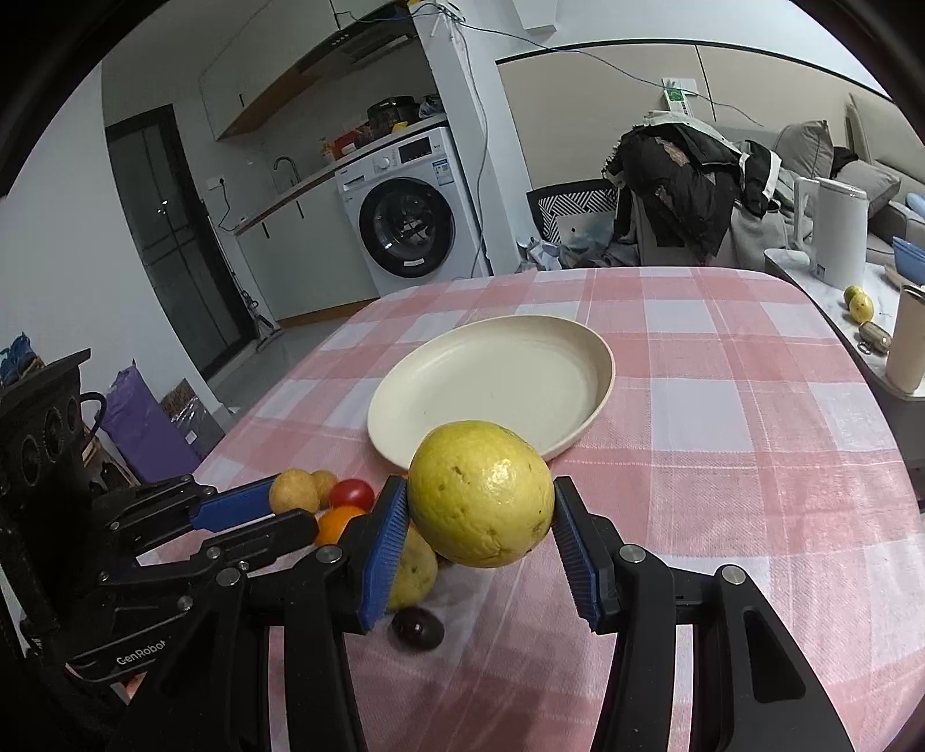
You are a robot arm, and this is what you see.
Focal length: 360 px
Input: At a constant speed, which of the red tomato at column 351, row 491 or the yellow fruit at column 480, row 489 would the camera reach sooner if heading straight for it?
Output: the yellow fruit
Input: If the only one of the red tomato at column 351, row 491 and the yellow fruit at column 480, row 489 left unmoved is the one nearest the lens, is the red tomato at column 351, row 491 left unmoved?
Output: no
